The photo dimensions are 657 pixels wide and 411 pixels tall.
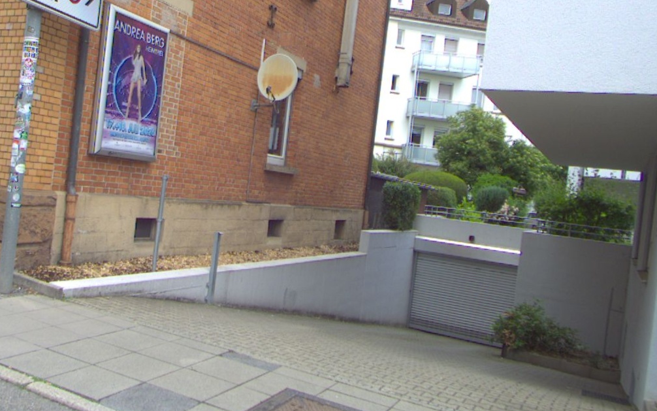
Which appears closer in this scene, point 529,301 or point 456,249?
point 529,301

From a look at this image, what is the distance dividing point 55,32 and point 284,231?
722cm

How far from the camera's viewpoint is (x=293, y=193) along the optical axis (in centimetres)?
1390

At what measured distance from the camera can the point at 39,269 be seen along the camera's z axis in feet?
23.5

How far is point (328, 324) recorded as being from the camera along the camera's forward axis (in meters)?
11.9

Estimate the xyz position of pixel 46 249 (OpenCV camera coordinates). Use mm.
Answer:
(-3387, 520, 7353)

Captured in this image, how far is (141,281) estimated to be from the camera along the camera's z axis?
7.86m

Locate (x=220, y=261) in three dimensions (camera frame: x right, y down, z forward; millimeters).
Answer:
(-1743, 872, 10281)

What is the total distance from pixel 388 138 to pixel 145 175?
38.5 metres

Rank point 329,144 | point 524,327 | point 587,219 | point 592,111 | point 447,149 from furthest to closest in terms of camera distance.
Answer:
point 447,149
point 587,219
point 329,144
point 524,327
point 592,111

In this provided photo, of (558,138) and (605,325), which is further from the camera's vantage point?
(605,325)

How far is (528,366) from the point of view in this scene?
41.6ft

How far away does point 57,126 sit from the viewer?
7390 millimetres

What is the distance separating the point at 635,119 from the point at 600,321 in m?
8.71

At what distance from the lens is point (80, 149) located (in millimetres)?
7811

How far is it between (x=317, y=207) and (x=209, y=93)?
17.2 feet

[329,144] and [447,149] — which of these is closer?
[329,144]

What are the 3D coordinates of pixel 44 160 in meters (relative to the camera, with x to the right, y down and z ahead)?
(-3.38, -0.52, 7.27)

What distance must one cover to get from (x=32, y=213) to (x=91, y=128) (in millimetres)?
1393

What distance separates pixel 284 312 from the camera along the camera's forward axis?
473 inches

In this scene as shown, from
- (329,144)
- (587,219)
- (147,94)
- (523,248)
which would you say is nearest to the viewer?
(147,94)

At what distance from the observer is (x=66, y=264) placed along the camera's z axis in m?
7.54

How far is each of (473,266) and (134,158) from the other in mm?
13203
